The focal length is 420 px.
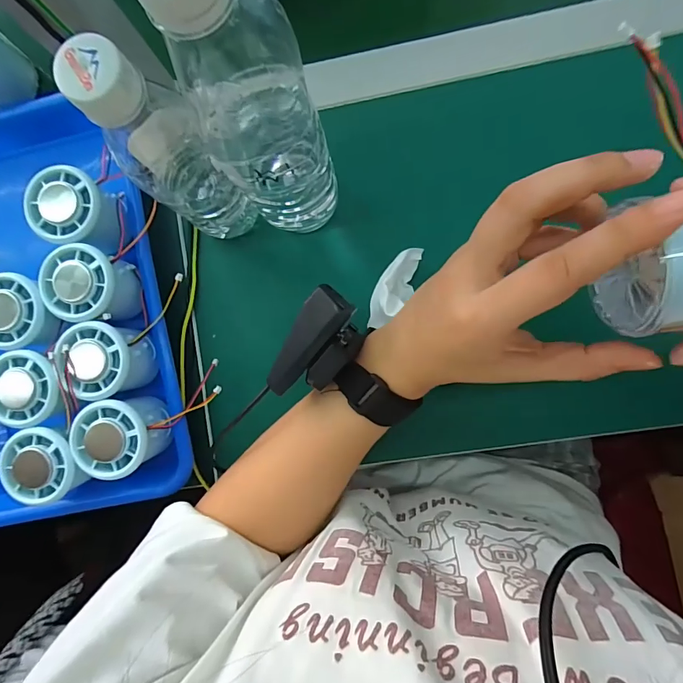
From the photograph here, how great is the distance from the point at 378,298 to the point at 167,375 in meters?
0.177

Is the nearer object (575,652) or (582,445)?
(575,652)

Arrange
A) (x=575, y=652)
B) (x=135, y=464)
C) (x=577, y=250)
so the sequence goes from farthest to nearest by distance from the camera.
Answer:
(x=135, y=464), (x=575, y=652), (x=577, y=250)

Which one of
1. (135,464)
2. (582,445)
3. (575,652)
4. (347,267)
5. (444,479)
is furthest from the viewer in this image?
(582,445)

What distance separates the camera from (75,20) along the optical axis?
0.222 m

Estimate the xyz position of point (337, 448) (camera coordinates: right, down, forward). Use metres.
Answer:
(-0.003, 0.075, 0.294)

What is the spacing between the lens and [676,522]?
17.77 inches

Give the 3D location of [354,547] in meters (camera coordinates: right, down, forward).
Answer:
(0.008, 0.125, 0.254)

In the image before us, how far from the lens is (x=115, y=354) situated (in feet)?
0.991

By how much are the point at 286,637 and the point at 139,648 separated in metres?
0.070

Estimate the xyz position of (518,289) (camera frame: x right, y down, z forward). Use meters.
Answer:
(0.073, -0.021, 0.174)

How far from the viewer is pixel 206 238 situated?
352 millimetres

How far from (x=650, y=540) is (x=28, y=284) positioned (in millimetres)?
733

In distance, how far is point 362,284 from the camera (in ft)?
1.137

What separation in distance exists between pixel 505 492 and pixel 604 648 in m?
0.206

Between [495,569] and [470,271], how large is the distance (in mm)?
178

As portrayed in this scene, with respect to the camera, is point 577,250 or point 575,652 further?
point 575,652

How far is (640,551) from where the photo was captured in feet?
1.784

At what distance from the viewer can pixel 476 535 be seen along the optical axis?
0.283 metres

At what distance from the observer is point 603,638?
0.198 m

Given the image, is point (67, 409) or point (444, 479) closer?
point (67, 409)

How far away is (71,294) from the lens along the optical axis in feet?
0.988

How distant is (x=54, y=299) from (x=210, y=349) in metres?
0.115
